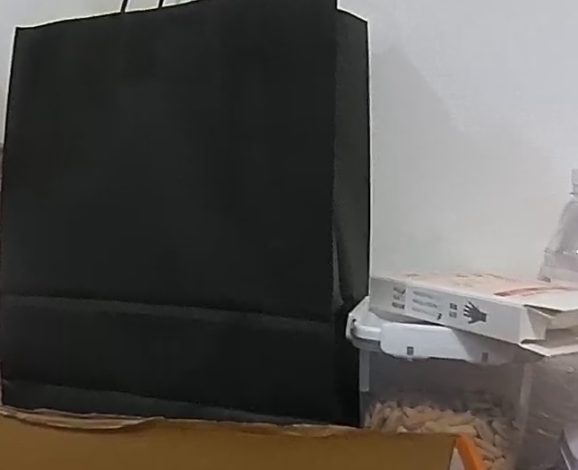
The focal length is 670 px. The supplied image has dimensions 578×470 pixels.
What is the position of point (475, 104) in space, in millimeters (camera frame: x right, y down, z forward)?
(133, -98, 467)

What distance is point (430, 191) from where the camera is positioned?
0.481m

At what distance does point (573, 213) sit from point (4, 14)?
0.522 meters

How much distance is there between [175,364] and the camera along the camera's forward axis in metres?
0.418

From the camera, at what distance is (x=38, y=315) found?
446 mm

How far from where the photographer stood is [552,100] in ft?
1.477

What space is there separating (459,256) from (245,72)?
8.07 inches

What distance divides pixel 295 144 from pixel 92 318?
18.0cm

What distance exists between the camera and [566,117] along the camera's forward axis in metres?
0.448

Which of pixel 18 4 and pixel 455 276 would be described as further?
pixel 18 4

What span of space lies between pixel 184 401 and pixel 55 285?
0.124m

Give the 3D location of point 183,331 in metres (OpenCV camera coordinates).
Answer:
(-0.067, 0.060, 0.415)

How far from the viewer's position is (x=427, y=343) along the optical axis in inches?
14.34

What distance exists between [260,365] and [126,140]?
17.0 cm

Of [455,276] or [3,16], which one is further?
[3,16]

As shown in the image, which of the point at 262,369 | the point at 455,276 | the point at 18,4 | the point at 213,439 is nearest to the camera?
the point at 213,439

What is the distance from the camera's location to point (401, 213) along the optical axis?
48.7 centimetres

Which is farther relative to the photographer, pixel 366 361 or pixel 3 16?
pixel 3 16

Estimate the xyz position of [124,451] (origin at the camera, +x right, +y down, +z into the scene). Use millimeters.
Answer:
(-98, 125, 370)

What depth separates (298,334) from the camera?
0.390 m

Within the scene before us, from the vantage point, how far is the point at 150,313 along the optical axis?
0.422 m

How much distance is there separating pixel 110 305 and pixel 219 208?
0.334 ft

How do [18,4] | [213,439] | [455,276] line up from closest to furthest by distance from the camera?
[213,439] → [455,276] → [18,4]
